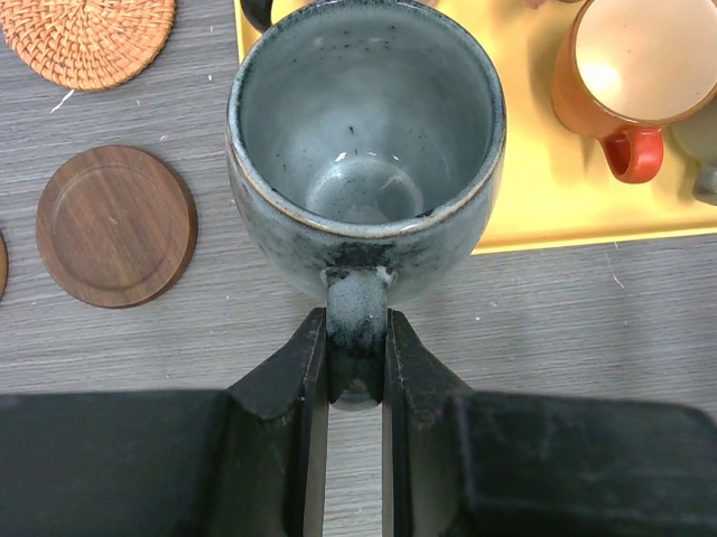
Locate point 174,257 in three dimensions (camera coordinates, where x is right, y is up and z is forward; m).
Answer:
(-0.100, 0.007, 0.238)

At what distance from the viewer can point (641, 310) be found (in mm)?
234

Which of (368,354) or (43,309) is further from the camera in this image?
(43,309)

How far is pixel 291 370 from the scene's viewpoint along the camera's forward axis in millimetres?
92

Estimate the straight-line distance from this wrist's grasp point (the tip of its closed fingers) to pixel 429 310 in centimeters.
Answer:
9.8

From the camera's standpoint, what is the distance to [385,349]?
4.39 inches

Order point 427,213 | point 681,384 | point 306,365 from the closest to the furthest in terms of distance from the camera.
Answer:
point 306,365
point 427,213
point 681,384

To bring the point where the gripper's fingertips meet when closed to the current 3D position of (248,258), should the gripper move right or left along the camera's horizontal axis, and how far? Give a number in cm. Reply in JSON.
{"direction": "left", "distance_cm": 5.9}

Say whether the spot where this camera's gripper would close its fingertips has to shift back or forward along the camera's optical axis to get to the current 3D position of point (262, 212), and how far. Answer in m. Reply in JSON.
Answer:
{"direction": "back", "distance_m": 0.026}

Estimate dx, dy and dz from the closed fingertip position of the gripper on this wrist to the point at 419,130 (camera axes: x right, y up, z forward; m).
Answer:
(0.024, 0.067, 0.006)

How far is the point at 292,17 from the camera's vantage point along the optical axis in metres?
0.128

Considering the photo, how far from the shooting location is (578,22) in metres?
0.179

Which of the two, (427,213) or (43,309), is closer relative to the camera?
(427,213)

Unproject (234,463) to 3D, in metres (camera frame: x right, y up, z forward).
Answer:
(-0.012, -0.018, 0.041)

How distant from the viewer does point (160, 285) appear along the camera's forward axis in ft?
0.780

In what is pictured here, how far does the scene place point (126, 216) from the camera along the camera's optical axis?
0.786 ft

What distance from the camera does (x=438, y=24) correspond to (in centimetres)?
12.9

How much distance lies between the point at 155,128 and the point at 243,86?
5.93 inches

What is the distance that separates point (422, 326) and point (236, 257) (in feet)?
0.357

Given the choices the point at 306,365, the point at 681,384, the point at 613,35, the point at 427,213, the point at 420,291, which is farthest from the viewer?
the point at 681,384

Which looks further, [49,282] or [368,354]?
[49,282]

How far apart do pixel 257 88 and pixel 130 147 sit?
145 millimetres

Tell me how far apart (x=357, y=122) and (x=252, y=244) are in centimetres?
10.8

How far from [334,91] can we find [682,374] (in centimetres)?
23.2

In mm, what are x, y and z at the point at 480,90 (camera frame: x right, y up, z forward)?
(35, 53, 128)

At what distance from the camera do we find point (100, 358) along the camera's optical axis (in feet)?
0.811
